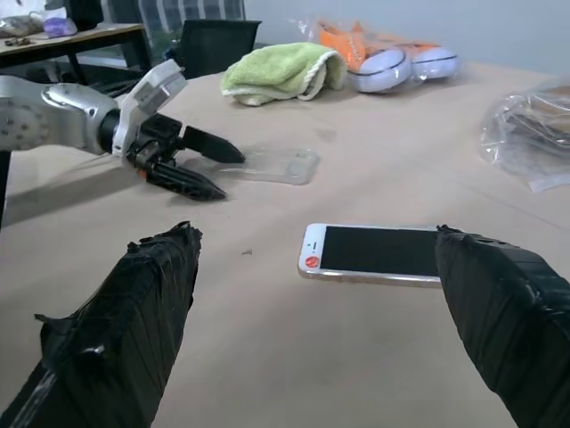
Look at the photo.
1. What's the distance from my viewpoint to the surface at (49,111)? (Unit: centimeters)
31.5 centimeters from the camera.
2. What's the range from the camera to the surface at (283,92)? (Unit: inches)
21.2 inches.
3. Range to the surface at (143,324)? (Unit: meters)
0.065 meters.
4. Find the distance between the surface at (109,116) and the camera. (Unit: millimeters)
It's 332 millimeters away.
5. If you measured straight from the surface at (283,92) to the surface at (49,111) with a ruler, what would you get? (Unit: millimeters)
I'd say 324 millimeters.
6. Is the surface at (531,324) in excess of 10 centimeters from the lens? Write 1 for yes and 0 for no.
0
